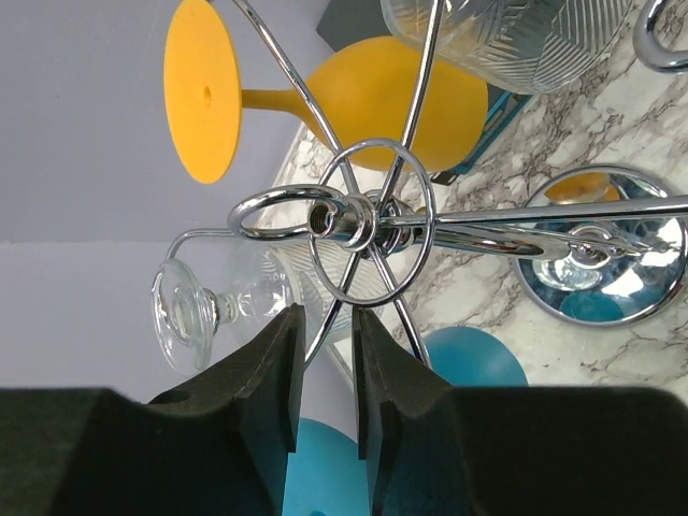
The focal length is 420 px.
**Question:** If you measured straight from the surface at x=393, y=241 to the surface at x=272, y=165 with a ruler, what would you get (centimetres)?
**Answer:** 59.2

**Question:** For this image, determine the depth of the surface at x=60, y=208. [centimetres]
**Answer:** 54.6

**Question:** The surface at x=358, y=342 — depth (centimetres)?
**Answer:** 11.8

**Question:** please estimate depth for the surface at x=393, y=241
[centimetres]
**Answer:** 13.9

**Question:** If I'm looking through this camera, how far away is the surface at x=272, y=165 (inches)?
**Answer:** 27.3

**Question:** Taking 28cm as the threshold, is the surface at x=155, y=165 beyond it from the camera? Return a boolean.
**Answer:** true

